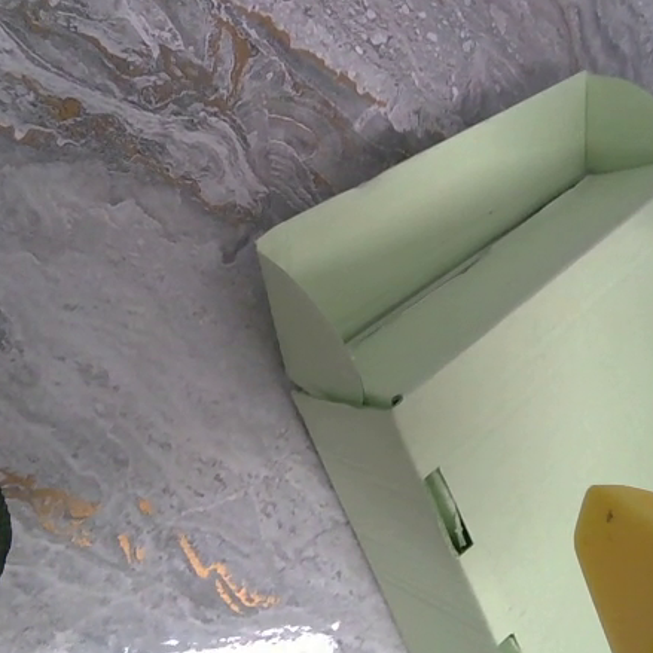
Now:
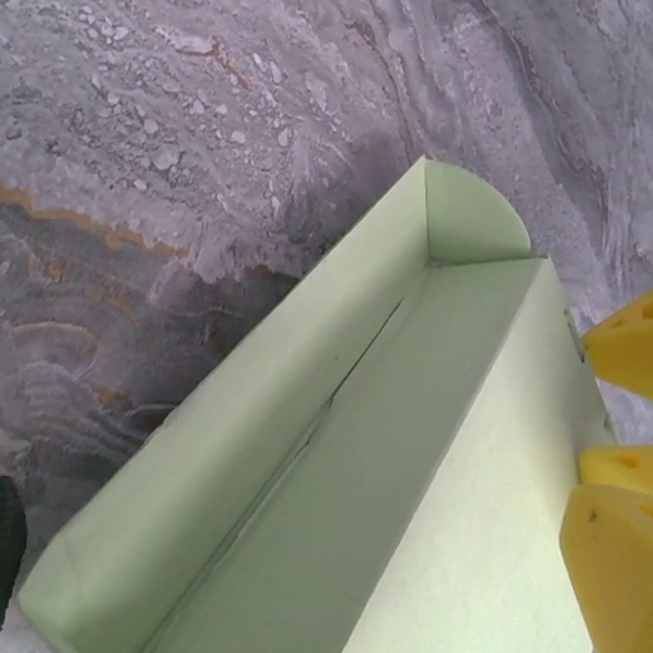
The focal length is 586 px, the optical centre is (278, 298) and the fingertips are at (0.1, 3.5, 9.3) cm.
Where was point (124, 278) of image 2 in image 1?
[340, 108]
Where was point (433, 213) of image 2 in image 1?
[591, 129]
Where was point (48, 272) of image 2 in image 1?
[294, 87]
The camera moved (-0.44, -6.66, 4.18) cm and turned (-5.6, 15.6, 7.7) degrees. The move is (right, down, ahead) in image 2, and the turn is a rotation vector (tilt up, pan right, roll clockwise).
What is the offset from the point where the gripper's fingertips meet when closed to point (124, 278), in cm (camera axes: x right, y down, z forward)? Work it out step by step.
Match in image 1: (340, 108)
Lens distortion: small
With the camera's turn undone = (340, 108) rotated by (5.6, -15.6, -7.7) degrees = (147, 43)
Disparity in y = 43 - 278 = -235 px
Pixels from centre = 43 - 298 = -255 px
Depth = (focal length · move down - pixels from centre · move ahead) / disparity = (586 · (-6.66) - (-255) · 4.18) / (-235) = (-3902.76 - (-1065.9)) / (-235) = -2836.86 / (-235) = 12.1 cm
Right of the camera = (x - centre x) · depth / focal length = (124 - 278) · 12.1 / 586 = -3.2 cm
Down from the camera = (y - centre y) · depth / focal length = (278 - 298) · 12.1 / 586 = -0.4 cm
From the fingertips = (right, down, depth) - fingertips = (-3.2, -0.4, 12.1) - (0.1, 3.5, 9.3) = (-3.3, -3.9, 2.8) cm
Between the fingers? no
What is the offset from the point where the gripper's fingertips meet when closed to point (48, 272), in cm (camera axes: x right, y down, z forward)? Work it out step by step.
Match in image 1: (294, 87)
Lens distortion: small
With the camera's turn undone = (294, 87) rotated by (5.6, -15.6, -7.7) degrees = (94, 21)
Disparity in y = 21 - 272 = -251 px
Pixels from centre = 21 - 298 = -277 px
Depth = (focal length · move down - pixels from centre · move ahead) / disparity = (586 · (-6.66) - (-277) · 4.18) / (-251) = (-3902.76 - (-1157.86)) / (-251) = -2744.9 / (-251) = 10.9 cm
Right of the camera = (x - centre x) · depth / focal length = (48 - 278) · 10.9 / 586 = -4.3 cm
Down from the camera = (y - centre y) · depth / focal length = (272 - 298) · 10.9 / 586 = -0.5 cm
From the fingertips = (right, down, depth) - fingertips = (-4.3, -0.5, 10.9) - (0.1, 3.5, 9.3) = (-4.4, -4.0, 1.6) cm
Between the fingers? no
